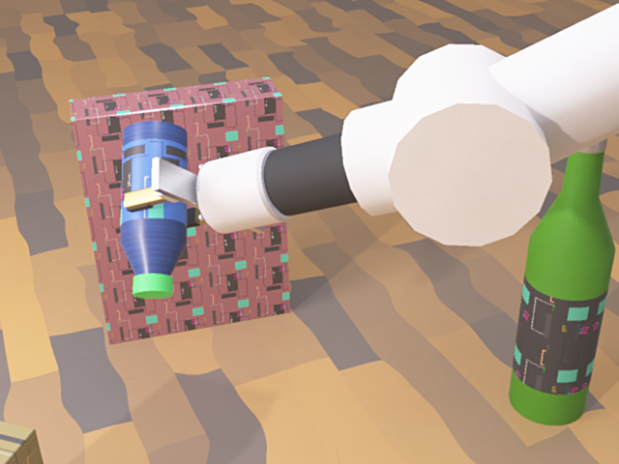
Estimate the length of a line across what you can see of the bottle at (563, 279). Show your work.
Actual span ~ 7.3 cm
Endpoints: (524, 273), (607, 287)
Span in the image = sqrt((607 - 524)**2 + (287 - 273)**2) = 84 px
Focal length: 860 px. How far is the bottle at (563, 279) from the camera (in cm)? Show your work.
Depth = focal length * actual span / span in the image = 860 * 7.3 / 84 = 74.7 cm
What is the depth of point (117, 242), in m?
0.90
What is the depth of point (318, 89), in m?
1.63
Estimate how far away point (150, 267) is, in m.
0.65
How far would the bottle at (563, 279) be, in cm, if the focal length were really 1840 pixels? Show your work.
Depth = focal length * actual span / span in the image = 1840 * 7.3 / 84 = 159.9 cm
